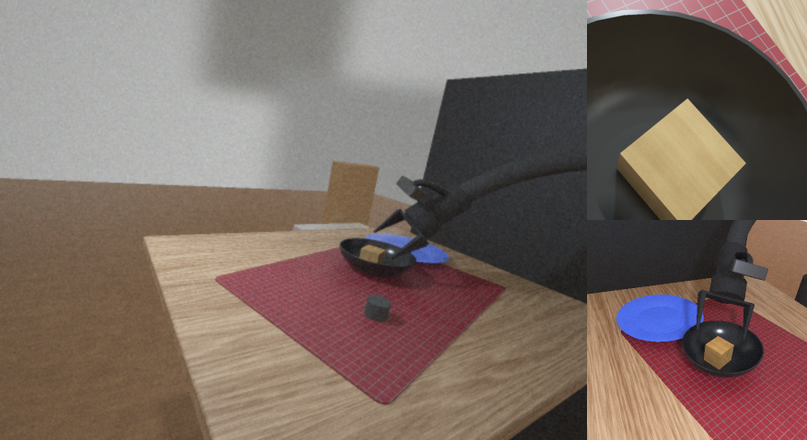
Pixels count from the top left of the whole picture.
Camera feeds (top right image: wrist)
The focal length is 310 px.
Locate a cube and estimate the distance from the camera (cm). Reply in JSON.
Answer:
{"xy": [679, 164], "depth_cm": 14.7}

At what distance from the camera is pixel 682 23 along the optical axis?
0.585ft

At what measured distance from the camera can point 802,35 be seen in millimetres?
264

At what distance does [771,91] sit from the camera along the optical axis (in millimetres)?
190

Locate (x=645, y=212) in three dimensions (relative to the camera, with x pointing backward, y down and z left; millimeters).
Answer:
(-177, 59, 29)

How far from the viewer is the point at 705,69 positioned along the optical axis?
0.649 ft

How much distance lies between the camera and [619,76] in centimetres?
18.7

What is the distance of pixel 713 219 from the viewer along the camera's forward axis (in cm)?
18.6

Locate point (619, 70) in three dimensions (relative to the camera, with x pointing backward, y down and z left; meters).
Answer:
(-0.186, -0.024, 0.047)

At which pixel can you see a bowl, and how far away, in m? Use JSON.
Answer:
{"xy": [627, 92], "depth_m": 0.192}

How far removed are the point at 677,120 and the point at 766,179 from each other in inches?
2.90

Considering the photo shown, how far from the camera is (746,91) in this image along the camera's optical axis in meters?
0.20

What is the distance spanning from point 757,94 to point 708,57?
0.126 feet

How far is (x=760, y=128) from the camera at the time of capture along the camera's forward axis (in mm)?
197

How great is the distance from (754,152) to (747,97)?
0.113 feet
